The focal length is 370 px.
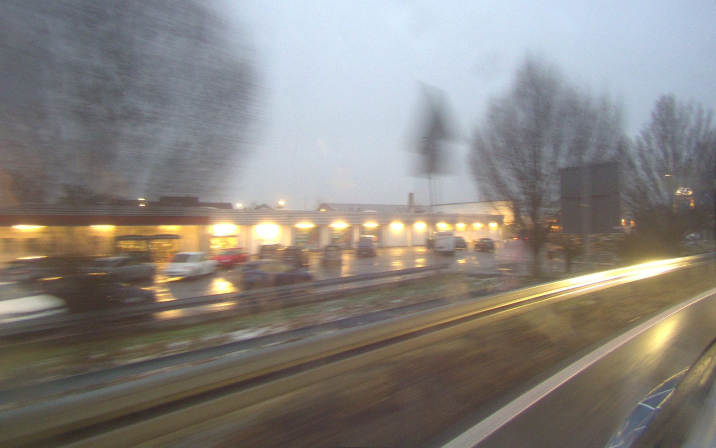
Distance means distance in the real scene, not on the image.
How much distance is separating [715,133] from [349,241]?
35639 mm

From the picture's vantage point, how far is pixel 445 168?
14.2 ft

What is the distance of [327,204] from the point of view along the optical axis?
78.8m

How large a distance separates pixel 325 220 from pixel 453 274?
24.5m

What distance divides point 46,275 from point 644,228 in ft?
83.7

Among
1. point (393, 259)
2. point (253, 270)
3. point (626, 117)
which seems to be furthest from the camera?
point (393, 259)

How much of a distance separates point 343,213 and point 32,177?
43010 mm

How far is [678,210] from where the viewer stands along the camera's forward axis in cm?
1901

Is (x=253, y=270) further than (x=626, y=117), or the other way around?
(x=253, y=270)

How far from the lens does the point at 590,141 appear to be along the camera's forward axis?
420 inches

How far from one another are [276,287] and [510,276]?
1422cm

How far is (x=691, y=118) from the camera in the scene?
18.1 metres

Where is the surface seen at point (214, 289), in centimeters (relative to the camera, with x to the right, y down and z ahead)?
(-658, 321, 1762)

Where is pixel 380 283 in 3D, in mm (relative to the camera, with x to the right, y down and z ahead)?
(1344, 3018, 18379)

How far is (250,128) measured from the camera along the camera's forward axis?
6026 millimetres

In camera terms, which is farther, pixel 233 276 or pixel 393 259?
pixel 393 259

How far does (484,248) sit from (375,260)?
52.6 ft

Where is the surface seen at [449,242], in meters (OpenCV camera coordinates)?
(9.45, 2.20, 36.30)

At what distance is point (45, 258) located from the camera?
14.3 feet

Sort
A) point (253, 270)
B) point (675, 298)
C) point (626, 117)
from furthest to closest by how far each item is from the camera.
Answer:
point (253, 270) → point (626, 117) → point (675, 298)

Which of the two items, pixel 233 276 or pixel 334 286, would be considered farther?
pixel 334 286

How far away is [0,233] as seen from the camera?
3815 millimetres

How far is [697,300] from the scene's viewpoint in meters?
7.28
